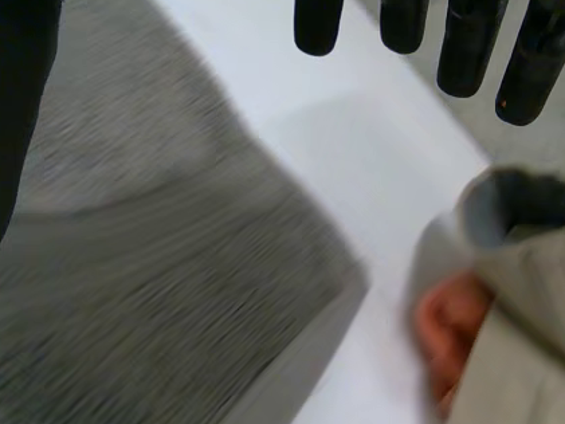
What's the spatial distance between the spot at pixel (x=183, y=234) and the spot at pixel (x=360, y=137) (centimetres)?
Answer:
The actual distance between the spot at pixel (x=183, y=234) and the spot at pixel (x=360, y=137) is close to 23.3 cm.
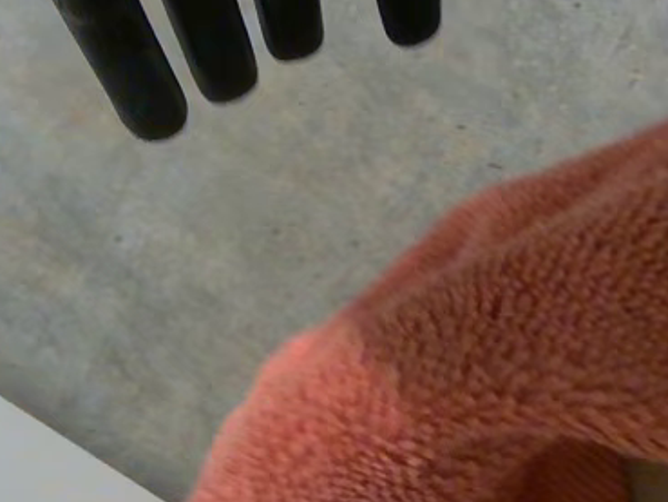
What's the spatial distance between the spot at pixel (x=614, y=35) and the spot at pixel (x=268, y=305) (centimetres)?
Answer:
The actual distance between the spot at pixel (x=614, y=35) and the spot at pixel (x=268, y=305) is close to 28.9 cm.
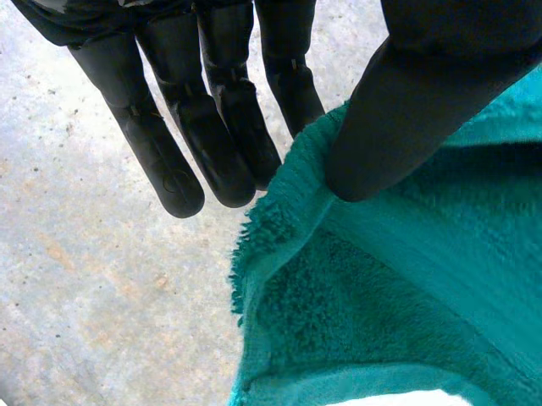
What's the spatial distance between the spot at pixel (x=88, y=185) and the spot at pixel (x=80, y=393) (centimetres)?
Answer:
The actual distance between the spot at pixel (x=88, y=185) and the spot at pixel (x=80, y=393) is close to 39.0 cm.
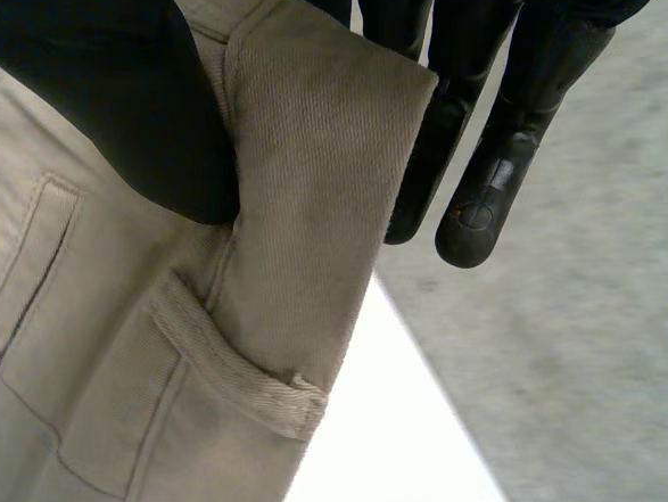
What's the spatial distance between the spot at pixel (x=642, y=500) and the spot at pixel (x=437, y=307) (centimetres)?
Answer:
The actual distance between the spot at pixel (x=642, y=500) and the spot at pixel (x=437, y=307) is close to 35.3 cm.
